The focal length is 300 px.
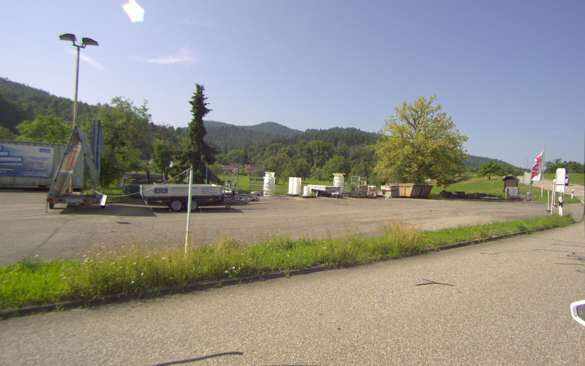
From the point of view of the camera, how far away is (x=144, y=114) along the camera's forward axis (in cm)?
3692

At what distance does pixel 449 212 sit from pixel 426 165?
1750 cm

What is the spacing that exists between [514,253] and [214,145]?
75.6 feet

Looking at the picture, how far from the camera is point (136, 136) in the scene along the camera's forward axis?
106 ft

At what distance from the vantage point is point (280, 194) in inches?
957

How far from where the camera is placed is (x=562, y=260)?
6.47 meters

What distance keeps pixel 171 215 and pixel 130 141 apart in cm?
3306

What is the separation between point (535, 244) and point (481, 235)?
1.29m

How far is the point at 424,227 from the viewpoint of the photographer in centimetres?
1084

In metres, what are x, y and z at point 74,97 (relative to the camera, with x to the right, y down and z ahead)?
(-9.50, -3.63, 12.96)

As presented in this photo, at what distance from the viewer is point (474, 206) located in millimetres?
19840

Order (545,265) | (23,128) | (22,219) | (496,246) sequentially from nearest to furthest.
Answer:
(545,265) → (496,246) → (22,219) → (23,128)

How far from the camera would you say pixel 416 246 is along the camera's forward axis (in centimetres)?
726

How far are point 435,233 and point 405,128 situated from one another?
27845mm

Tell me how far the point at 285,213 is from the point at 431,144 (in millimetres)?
21877

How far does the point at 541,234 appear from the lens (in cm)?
980

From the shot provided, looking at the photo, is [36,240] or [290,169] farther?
[290,169]

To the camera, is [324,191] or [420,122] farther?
[420,122]

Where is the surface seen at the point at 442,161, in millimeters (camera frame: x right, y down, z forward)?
(15439, -2416, 31403)

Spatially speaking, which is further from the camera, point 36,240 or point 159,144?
point 159,144

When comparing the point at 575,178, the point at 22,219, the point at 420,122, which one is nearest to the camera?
the point at 22,219

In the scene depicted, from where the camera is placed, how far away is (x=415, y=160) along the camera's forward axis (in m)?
33.6

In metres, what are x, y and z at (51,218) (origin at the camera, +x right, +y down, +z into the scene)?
(-7.02, 0.92, 8.64)
